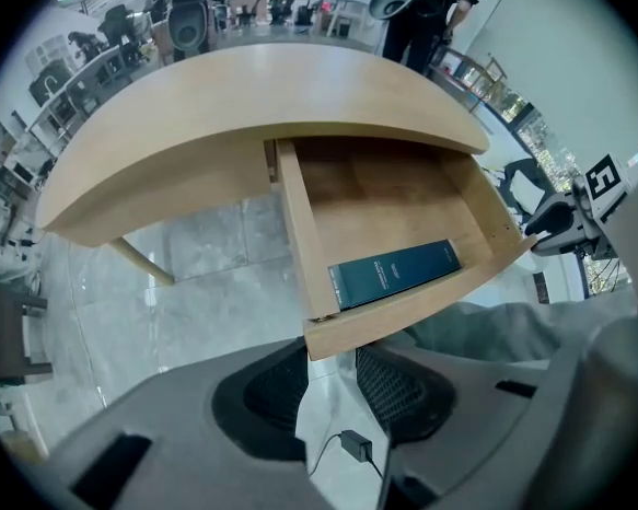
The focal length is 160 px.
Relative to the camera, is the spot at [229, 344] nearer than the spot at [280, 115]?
no
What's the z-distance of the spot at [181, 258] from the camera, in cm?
The spot at [181, 258] has a depth from the camera of 49.2 cm.
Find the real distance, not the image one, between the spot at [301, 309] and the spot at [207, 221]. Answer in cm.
Straight-line distance, the spot at [301, 309] to the spot at [207, 221]: 46.3 cm.
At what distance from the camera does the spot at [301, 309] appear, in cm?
From the look of it, the spot at [301, 309] is 49.3 cm from the camera.
